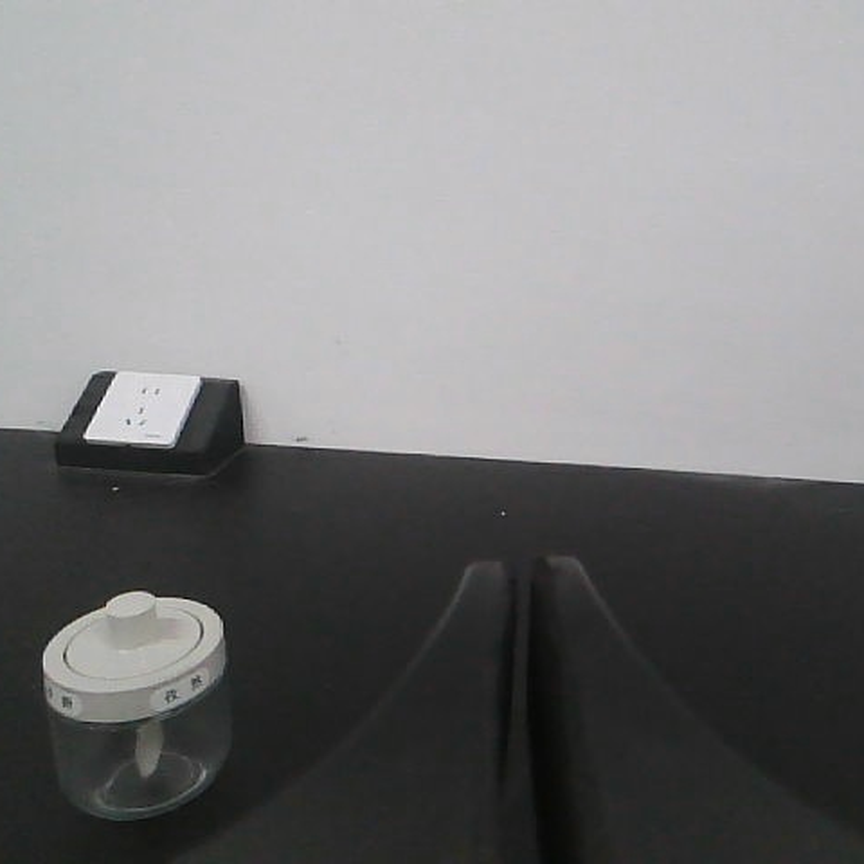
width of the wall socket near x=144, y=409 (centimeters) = 8.5
